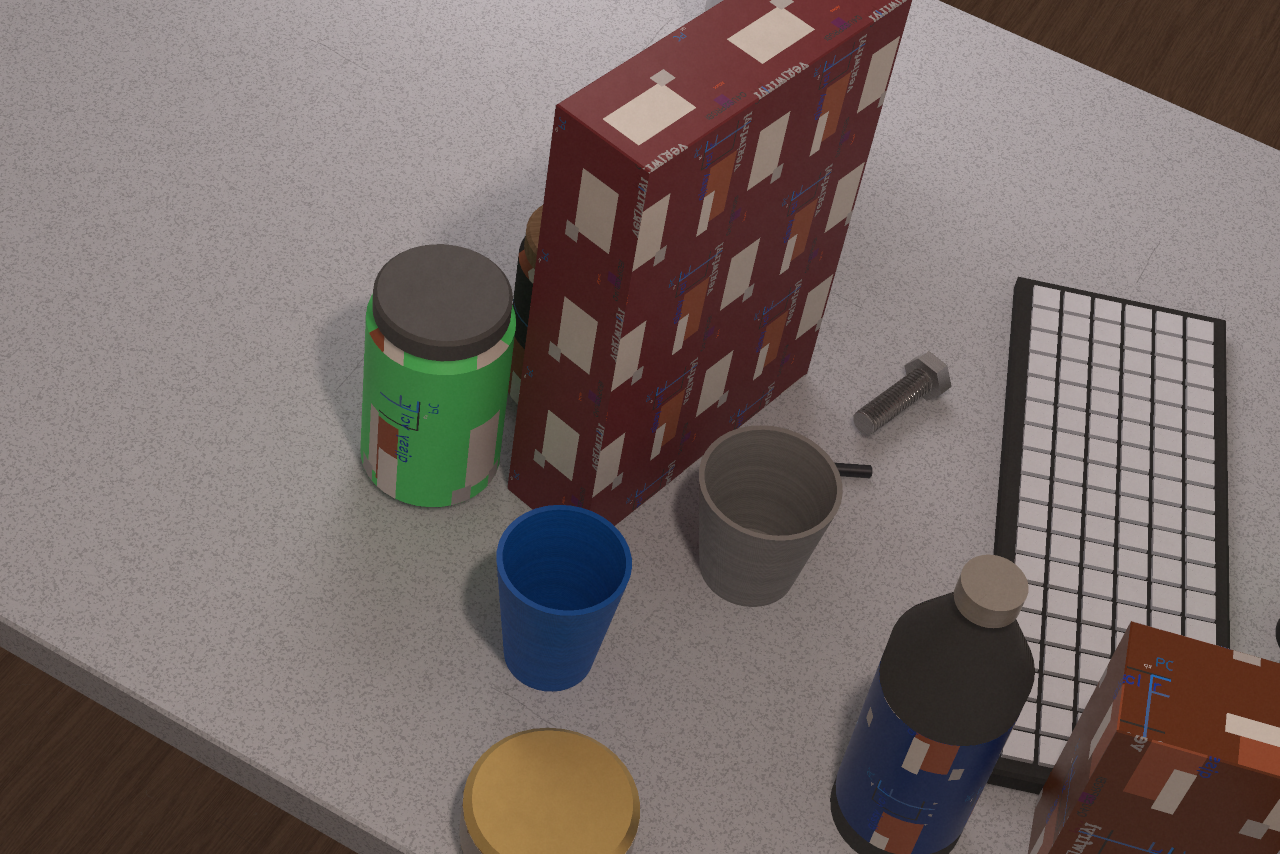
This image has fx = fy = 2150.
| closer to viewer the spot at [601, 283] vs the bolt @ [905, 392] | The spot at [601, 283]. |
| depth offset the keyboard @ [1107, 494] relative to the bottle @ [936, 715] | 0.254 meters. |
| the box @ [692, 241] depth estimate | 1.025 meters. |
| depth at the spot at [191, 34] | 1.386 meters. |
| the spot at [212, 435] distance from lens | 1.181 meters. |
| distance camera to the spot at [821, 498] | 1.135 meters. |
